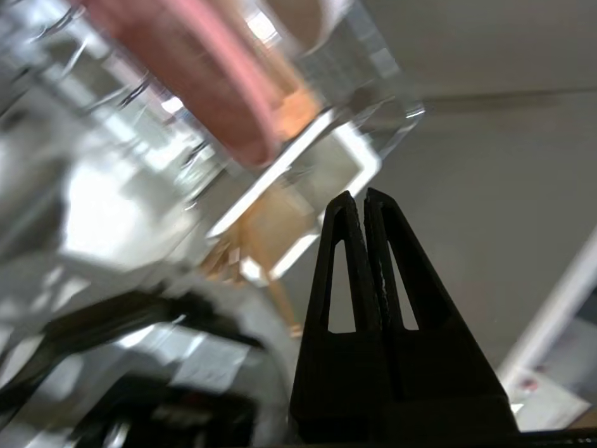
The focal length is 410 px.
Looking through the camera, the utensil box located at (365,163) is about 42.0 cm away.
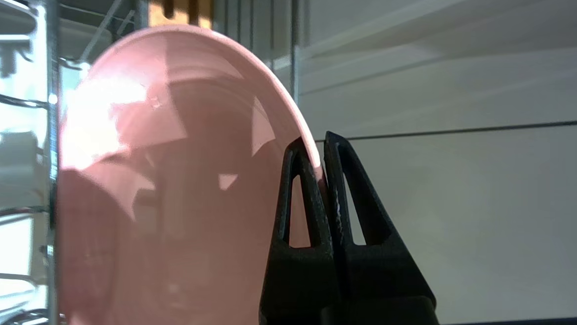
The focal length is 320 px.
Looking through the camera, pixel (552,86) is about 23.4 cm away.
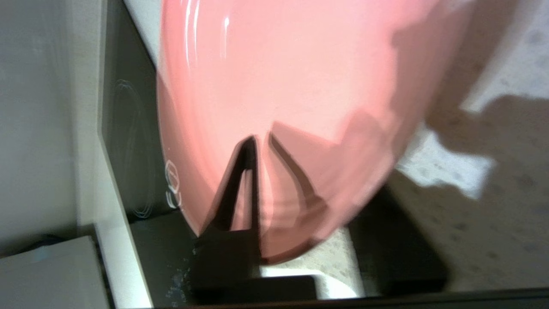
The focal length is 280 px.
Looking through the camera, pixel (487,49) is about 8.5 cm away.
